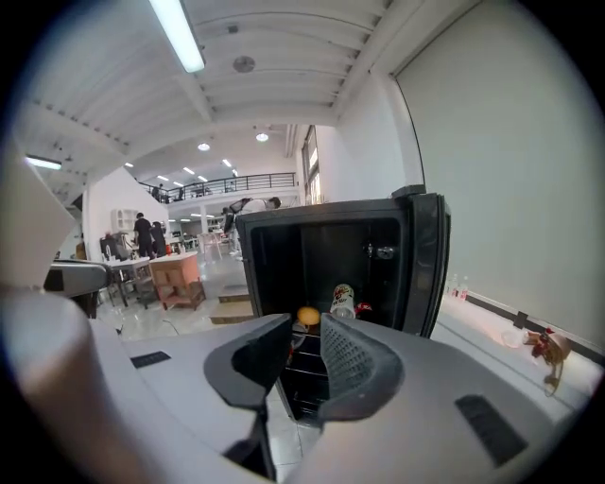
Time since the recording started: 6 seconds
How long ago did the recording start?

The recording started 6 seconds ago.

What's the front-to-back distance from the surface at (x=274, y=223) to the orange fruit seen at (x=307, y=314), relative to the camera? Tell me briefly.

Around 220 millimetres deeper.

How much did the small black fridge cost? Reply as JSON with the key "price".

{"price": "can't tell from the photo"}

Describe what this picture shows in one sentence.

A gripper reaches toward an open black box-like compartment holding a round orange item and a can-like object, with people and tables in a large white room behind it.

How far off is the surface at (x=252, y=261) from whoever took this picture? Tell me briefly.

Roughly 362 millimetres from the viewpoint.

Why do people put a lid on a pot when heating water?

A lid keeps the heat in, so the water boils sooner.

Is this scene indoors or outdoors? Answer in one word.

Indoors

